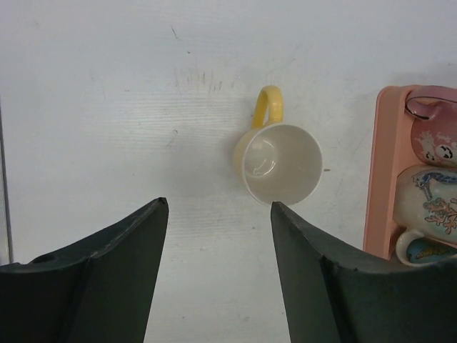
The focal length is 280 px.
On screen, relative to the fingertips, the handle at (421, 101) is higher.
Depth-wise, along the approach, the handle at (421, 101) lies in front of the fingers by 21.3 cm.
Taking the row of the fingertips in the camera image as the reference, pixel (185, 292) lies below it.
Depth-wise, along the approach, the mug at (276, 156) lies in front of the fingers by 16.8 cm.
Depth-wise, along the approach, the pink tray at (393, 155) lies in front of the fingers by 16.2 cm.
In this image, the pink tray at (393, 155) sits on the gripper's right.
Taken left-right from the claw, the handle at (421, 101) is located 24.6 cm right.
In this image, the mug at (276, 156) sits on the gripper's right.
